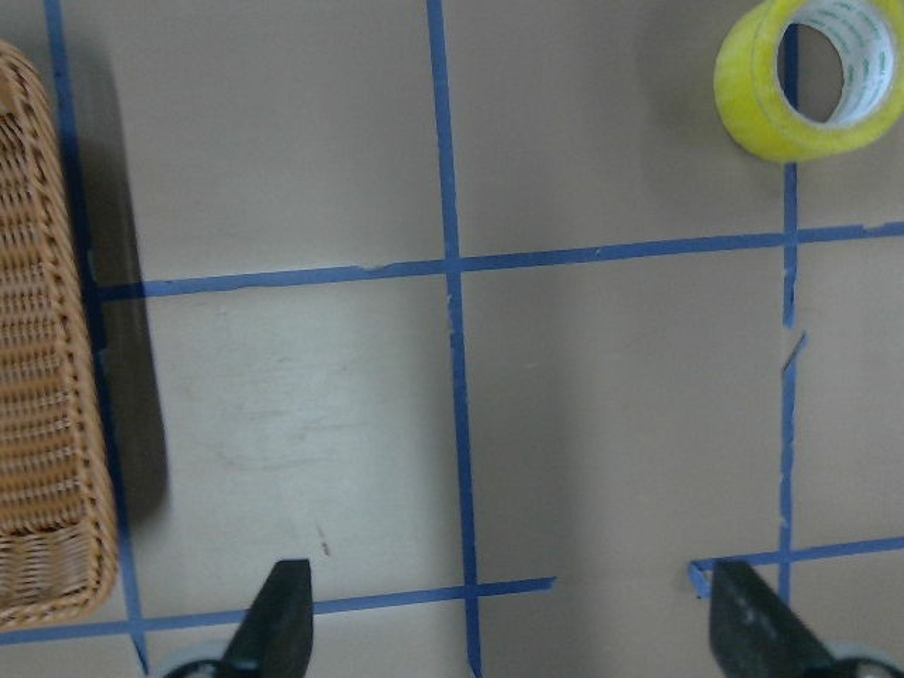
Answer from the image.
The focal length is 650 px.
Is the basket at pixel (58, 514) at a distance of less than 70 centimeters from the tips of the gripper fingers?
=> yes
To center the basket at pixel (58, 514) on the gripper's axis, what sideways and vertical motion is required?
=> left 26.5 centimeters, down 8.0 centimeters
